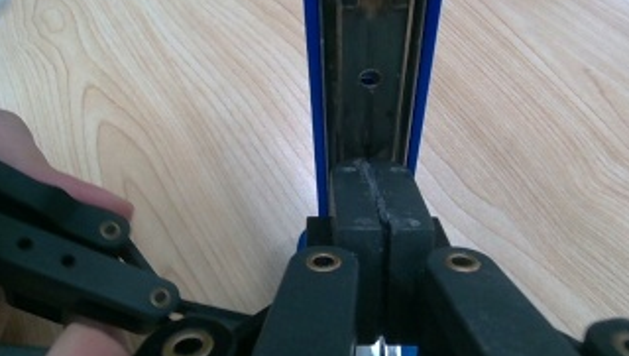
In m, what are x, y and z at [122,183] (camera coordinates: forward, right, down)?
(0.199, -0.087, 0.003)

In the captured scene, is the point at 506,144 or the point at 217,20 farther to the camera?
the point at 217,20

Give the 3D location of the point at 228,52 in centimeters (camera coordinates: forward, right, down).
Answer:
(23.7, -4.7, -6.9)

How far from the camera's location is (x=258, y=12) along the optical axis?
0.252 meters

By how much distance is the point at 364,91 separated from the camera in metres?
0.094

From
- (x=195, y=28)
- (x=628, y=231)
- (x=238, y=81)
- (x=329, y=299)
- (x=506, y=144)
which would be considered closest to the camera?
(x=329, y=299)

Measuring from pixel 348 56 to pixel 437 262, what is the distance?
46mm

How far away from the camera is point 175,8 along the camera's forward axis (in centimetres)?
25.8

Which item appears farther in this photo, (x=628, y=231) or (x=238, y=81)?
(x=238, y=81)

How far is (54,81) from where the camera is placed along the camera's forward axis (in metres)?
0.235

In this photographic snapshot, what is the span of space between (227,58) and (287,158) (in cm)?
7.5

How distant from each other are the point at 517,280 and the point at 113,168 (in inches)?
7.23

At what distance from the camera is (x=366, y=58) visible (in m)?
0.089

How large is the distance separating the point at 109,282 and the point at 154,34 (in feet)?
0.597

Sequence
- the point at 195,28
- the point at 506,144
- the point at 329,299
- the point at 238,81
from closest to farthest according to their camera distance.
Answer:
the point at 329,299
the point at 506,144
the point at 238,81
the point at 195,28

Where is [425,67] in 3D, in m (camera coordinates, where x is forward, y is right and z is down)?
(0.089, 0.024, -0.023)

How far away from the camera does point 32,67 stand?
0.790 feet

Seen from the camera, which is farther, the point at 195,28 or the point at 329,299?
the point at 195,28

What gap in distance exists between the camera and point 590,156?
18.8 centimetres

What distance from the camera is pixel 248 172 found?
19.7cm

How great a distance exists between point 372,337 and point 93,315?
7.3 centimetres

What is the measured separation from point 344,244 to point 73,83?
21.4 centimetres

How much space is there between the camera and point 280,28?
0.244m
